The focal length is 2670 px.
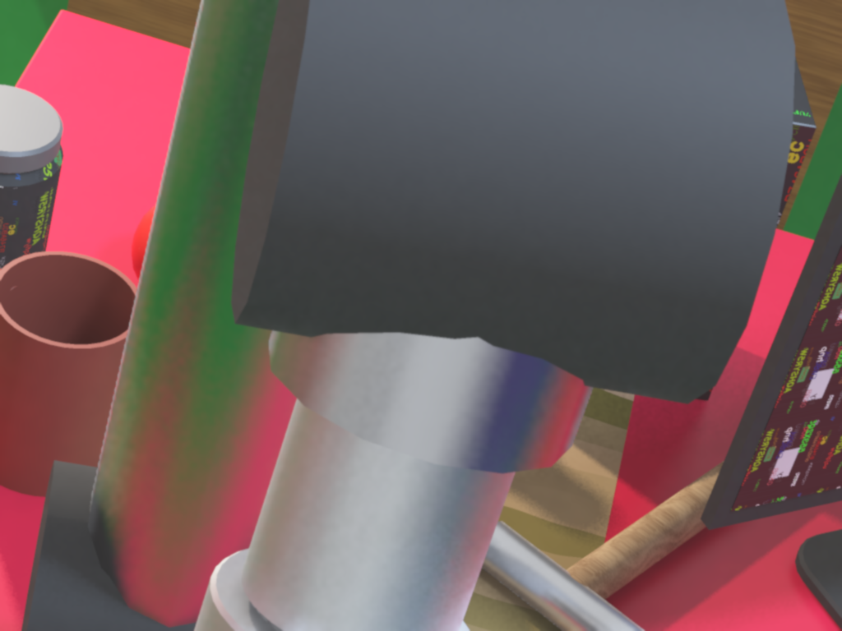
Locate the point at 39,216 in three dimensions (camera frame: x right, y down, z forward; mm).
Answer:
(-210, -55, 1469)

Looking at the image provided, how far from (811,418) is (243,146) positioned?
412mm

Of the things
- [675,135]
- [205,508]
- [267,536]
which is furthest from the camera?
[205,508]

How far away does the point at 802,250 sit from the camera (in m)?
1.768

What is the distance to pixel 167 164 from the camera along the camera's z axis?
1025mm

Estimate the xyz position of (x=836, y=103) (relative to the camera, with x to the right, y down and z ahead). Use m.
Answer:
(0.524, -0.267, 3.366)

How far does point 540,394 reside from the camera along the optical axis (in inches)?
26.22

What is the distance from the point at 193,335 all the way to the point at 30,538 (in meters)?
0.386

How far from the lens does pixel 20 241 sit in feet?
4.825

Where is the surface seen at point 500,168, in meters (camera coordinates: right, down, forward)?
(0.019, -0.034, 0.624)

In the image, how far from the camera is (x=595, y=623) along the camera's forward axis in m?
1.409

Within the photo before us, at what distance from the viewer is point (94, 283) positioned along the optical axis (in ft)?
4.664

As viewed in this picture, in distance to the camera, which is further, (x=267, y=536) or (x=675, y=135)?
(x=267, y=536)

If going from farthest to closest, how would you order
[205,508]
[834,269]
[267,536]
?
[834,269]
[205,508]
[267,536]

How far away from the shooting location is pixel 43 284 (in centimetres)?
142.2

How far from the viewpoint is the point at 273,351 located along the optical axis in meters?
0.690

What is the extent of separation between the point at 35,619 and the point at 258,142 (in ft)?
1.636

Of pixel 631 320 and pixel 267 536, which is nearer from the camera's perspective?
pixel 631 320

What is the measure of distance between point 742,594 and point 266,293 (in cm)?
88.9

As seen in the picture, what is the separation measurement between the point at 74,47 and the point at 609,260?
1.164m

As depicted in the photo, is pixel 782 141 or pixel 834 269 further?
pixel 834 269

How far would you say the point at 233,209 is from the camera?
0.994 metres

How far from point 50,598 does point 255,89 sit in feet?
0.970
